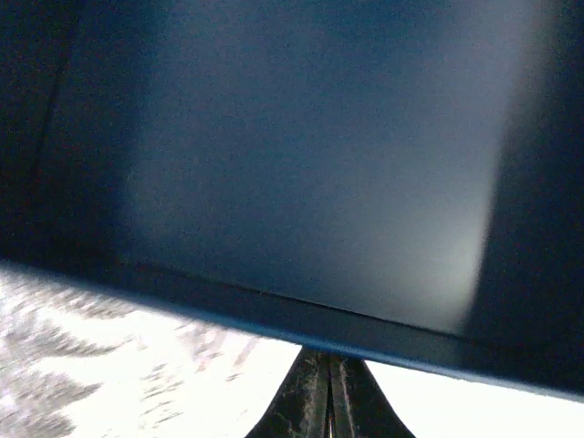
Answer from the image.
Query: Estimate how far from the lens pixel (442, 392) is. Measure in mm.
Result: 126 millimetres.
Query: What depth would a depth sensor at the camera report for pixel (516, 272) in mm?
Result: 119 millimetres.
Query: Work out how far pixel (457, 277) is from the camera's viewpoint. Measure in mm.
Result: 121 millimetres.
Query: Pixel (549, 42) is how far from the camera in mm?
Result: 128 millimetres.
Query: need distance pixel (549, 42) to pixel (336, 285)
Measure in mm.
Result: 111 millimetres.
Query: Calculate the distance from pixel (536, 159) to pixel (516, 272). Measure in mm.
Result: 38 millimetres.
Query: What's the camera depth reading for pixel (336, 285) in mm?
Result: 123 millimetres.
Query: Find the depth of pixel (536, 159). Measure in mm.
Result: 124 millimetres.
